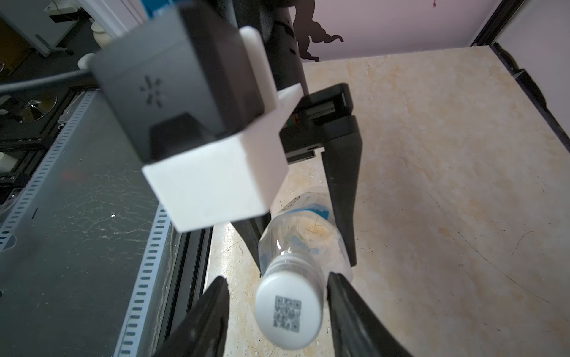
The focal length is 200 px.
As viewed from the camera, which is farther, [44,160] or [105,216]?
[44,160]

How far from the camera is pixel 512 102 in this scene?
17.68 inches

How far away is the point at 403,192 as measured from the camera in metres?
0.39

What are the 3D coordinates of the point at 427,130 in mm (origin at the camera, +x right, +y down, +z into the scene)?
(333, -86, 443)

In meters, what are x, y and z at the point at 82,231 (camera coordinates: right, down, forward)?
(-0.419, 0.120, 0.428)

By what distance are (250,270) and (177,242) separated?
15.7 cm

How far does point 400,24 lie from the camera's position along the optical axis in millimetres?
568

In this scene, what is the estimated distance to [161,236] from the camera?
1.322ft

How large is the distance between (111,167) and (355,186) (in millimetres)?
601

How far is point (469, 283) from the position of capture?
0.31m

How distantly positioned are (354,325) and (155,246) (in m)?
0.43

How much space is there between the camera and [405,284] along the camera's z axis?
32.1 centimetres

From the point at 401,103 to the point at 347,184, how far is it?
48.3cm

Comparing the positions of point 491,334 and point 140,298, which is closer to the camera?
point 491,334

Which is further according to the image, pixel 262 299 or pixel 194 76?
pixel 262 299

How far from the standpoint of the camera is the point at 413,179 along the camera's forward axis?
0.40 m

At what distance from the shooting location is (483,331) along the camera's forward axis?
0.935ft
